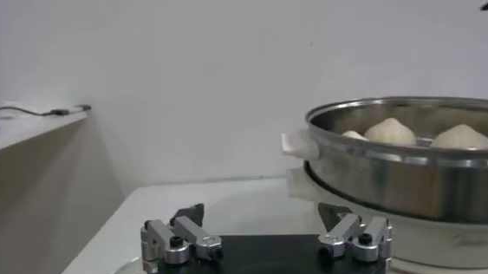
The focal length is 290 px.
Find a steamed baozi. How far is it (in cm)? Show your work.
Location: (387, 132)
Edges: (369, 128), (413, 132)
Apparent size = √((413 − 369)² + (132 − 128)²) = 44 px
Physical size ≈ 6.5 cm
Distance from the camera = focal length × physical size ÷ apparent size = 290 × 6.5 ÷ 44 = 42.8 cm
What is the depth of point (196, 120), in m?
0.696
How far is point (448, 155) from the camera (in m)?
0.249
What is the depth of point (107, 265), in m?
0.461
